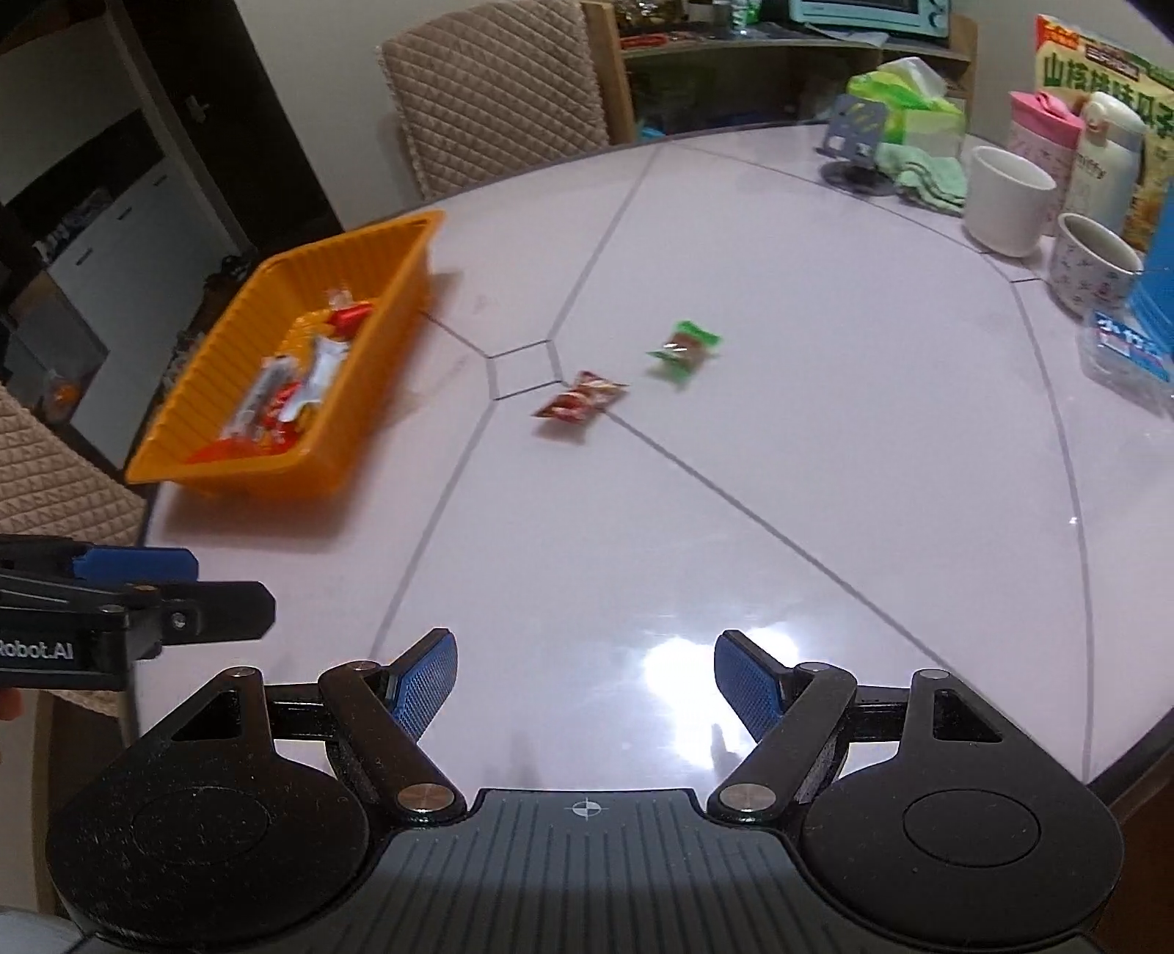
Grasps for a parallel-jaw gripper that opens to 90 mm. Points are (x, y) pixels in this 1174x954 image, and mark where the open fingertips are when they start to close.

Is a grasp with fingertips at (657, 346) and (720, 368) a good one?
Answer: Yes

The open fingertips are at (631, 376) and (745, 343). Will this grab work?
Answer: Yes

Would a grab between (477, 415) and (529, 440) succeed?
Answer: No

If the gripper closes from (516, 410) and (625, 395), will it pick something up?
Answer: No

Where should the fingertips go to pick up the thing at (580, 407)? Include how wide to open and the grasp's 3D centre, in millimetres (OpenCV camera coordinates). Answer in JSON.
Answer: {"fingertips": [[544, 393], [622, 416]], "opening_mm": 57, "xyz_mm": [-4, -64, 334]}

